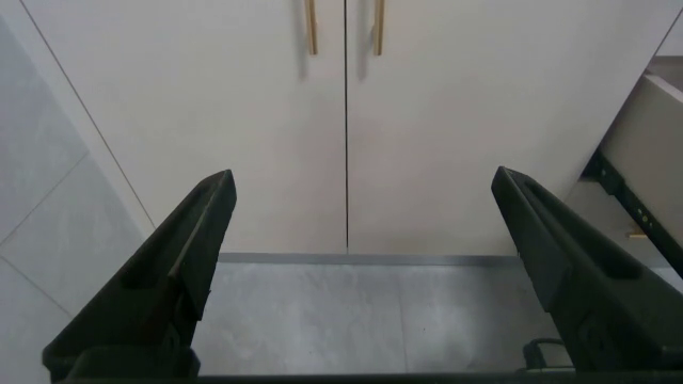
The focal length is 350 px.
**How far is the cupboard doors at (346, 117) away from the spot at pixel (589, 61)? In inches, please.**
13.7 inches.

**How far is the spot at pixel (469, 239) to the spot at pixel (354, 272)? In inches, please.**
11.6 inches.

**Give me the range from the camera to the spot at pixel (193, 116). In inches, please.**
21.3 inches.

**Say the depth of the spot at pixel (469, 239). In inches, please.**
29.4 inches.

**If I drew a straight line from the spot at pixel (321, 211) to the spot at pixel (486, 324), how long would it be? In inches, please.**
18.3 inches.

**What's the range from the camera to the cupboard doors at (346, 117)? In inches, please.**
21.5 inches.

**how far the spot at pixel (642, 48) from the spot at pixel (193, 116)
In inches, please.**
25.3 inches.

